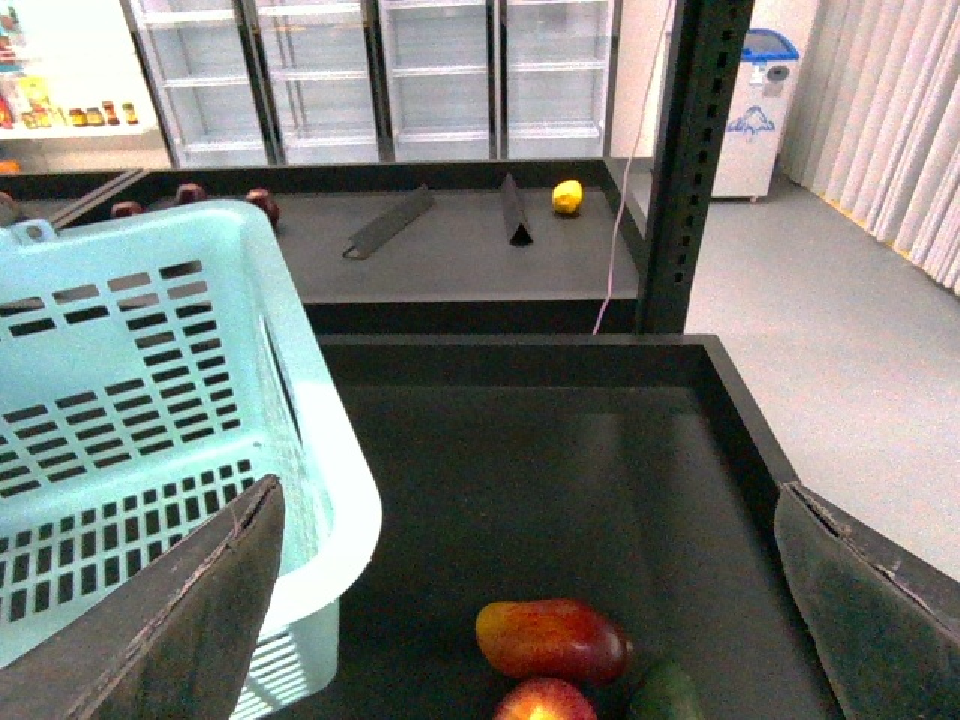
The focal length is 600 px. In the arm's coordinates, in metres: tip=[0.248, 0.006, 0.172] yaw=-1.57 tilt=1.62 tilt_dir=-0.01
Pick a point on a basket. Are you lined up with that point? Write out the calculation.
Basket: at (165, 419)
Going straight down, the gripper lands: below the picture
Error right in the picture ≈ -0.245 m
Error up in the picture ≈ 0.294 m
Picture right, in the arm's axes = (cos(yaw), sin(yaw)) = (cos(-1.57), sin(-1.57)) = (0.001, -1.000)
Picture up, in the arm's axes = (-sin(yaw), cos(yaw)) = (1.000, 0.001)
Move = error right × picture right + error up × picture up = -0.245 × (0.001, -1.000) + 0.294 × (1.000, 0.001) = (0.294, 0.245) m
Goal = tip + move = (0.248, 0.006) + (0.294, 0.245) = (0.542, 0.251) m
Distance to move = √(0.294² + 0.245²) = 0.383 m
Lined up (within 0.02 m)? 0.383 ≥ 0.02, so no
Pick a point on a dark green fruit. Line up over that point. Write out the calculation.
Dark green fruit: at (669, 695)
Going straight down, the gripper lands: below the picture
Error right in the picture ≈ 0.117 m
Error up in the picture ≈ 0.190 m
Picture right, in the arm's axes = (cos(yaw), sin(yaw)) = (cos(-1.57), sin(-1.57)) = (0.001, -1.000)
Picture up, in the arm's axes = (-sin(yaw), cos(yaw)) = (1.000, 0.001)
Move = error right × picture right + error up × picture up = 0.117 × (0.001, -1.000) + 0.190 × (1.000, 0.001) = (0.190, -0.117) m
Goal = tip + move = (0.248, 0.006) + (0.190, -0.117) = (0.438, -0.111) m
Distance to move = √(0.190² + (-0.117)²) = 0.223 m
Lined up already (within 0.02 m)? 0.223 ≥ 0.02, so no
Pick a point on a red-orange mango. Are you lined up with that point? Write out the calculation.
Red-orange mango: at (554, 641)
Going straight down, the gripper lands: below the picture
Error right in the picture ≈ 0.040 m
Error up in the picture ≈ 0.237 m
Picture right, in the arm's axes = (cos(yaw), sin(yaw)) = (cos(-1.57), sin(-1.57)) = (0.001, -1.000)
Picture up, in the arm's axes = (-sin(yaw), cos(yaw)) = (1.000, 0.001)
Move = error right × picture right + error up × picture up = 0.040 × (0.001, -1.000) + 0.237 × (1.000, 0.001) = (0.237, -0.040) m
Goal = tip + move = (0.248, 0.006) + (0.237, -0.040) = (0.485, -0.034) m
Distance to move = √(0.237² + (-0.040)²) = 0.240 m
Lined up (within 0.02 m)? 0.240 ≥ 0.02, so no
